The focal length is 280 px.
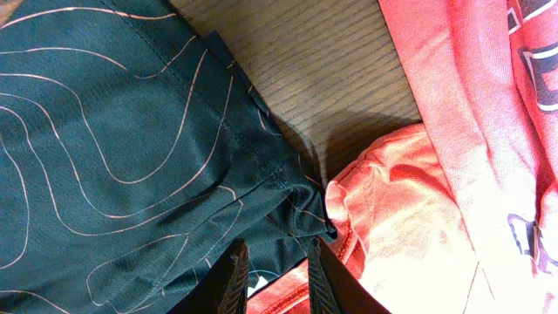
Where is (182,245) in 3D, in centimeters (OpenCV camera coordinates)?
(-5.6, 5.3, 16.8)

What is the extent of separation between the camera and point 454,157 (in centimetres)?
16.5

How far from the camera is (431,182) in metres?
0.171

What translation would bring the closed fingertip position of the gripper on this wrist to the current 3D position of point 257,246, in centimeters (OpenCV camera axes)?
(-1.2, 2.2, 8.3)

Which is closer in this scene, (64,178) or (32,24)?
(32,24)

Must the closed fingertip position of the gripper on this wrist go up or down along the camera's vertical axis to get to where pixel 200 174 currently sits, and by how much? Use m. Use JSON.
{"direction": "up", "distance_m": 0.025}

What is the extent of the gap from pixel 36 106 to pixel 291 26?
0.133 m

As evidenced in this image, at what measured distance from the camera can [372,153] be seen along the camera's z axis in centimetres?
15.8

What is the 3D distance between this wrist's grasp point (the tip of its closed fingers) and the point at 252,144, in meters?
0.069

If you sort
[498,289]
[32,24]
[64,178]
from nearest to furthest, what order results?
1. [32,24]
2. [64,178]
3. [498,289]

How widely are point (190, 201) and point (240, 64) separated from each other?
0.256 feet

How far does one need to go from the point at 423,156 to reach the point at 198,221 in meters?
0.136

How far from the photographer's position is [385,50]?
0.147 m

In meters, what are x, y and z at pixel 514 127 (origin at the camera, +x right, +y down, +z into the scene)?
(0.132, -0.015, 0.155)

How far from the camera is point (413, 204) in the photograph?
17.6cm

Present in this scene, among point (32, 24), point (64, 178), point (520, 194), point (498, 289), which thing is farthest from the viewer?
point (498, 289)

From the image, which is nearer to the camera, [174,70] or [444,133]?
[174,70]

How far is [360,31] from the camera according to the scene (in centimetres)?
14.3

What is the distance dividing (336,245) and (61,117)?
0.168 meters

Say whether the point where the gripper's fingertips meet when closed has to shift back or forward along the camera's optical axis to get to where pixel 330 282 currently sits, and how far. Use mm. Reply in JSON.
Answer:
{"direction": "back", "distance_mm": 29}

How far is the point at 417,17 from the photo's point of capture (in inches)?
5.46

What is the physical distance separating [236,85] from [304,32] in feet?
0.140

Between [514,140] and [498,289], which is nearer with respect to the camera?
[514,140]

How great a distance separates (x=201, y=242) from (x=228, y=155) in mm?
58

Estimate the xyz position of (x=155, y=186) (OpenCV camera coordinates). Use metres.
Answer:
(-0.065, 0.017, 0.153)

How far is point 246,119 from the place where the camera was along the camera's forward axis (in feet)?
0.481

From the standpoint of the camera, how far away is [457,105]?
15.4cm
